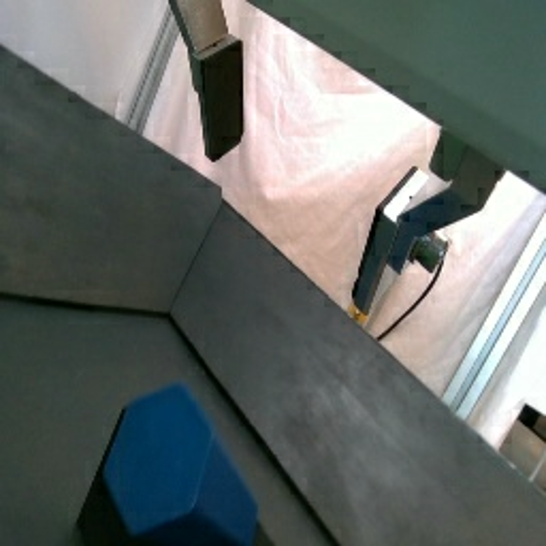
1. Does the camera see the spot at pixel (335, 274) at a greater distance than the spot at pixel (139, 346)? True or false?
True.
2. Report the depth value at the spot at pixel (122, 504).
0.142 metres.
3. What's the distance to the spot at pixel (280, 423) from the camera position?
0.424 metres.
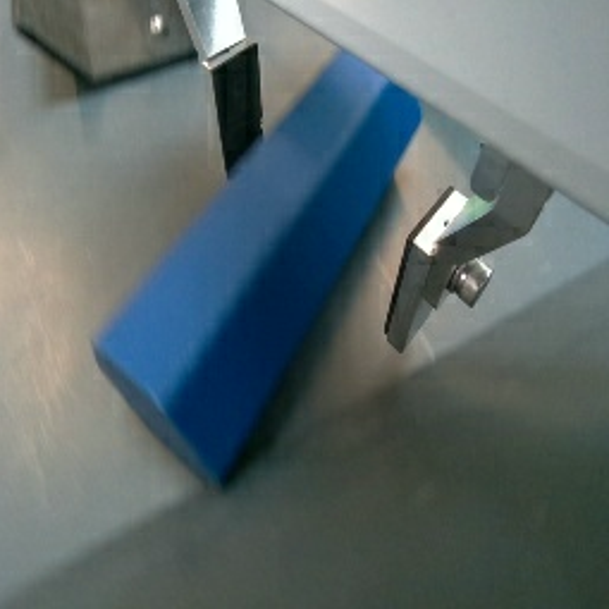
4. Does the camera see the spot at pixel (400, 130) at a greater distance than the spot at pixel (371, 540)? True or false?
True.
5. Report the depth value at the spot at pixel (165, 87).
0.230 metres.
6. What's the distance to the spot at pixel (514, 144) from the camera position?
0.066 metres.
